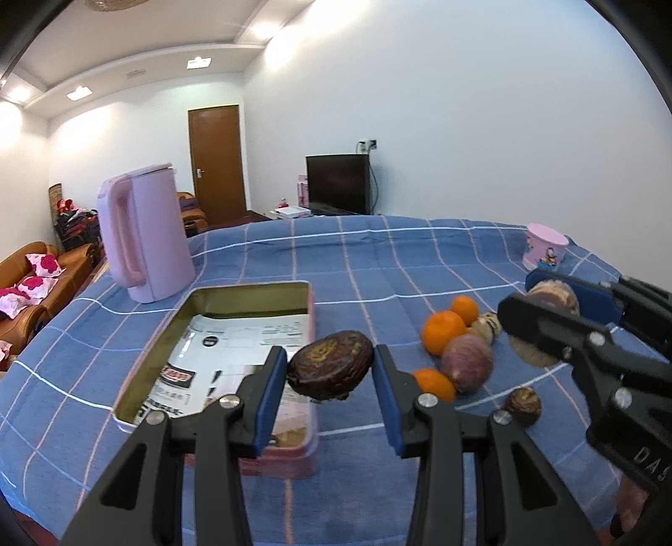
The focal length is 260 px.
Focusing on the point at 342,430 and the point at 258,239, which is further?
the point at 258,239

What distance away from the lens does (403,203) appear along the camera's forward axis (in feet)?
5.09

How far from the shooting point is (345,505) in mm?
119

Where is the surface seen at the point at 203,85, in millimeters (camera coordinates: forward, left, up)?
(2850, 2042, 3297)

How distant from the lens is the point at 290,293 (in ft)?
0.97

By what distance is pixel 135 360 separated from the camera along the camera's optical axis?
22.6cm

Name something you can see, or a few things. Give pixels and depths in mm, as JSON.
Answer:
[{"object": "dark brown wrinkled passion fruit", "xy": [331, 370], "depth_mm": 103}, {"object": "purple fruit", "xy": [467, 363], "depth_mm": 177}, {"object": "blue checked cloth", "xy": [378, 261], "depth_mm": 438}, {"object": "pink kettle", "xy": [145, 235], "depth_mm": 309}, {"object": "pink tin box", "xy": [214, 294], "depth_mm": 292}, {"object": "small brown fruit", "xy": [522, 405], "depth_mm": 146}]

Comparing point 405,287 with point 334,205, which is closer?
point 405,287

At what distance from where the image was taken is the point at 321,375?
0.335 feet

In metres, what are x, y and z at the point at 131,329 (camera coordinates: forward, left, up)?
(0.278, 0.276, -0.059)

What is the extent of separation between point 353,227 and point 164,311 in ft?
1.17

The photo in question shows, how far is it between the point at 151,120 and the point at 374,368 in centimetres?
456.0

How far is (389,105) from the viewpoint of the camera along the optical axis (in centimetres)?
132.8

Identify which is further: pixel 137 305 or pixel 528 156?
pixel 528 156

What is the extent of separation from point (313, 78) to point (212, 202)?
273.1 centimetres

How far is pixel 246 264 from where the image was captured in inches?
17.31

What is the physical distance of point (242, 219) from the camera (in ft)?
13.46

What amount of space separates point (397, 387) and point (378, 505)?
10.5 cm
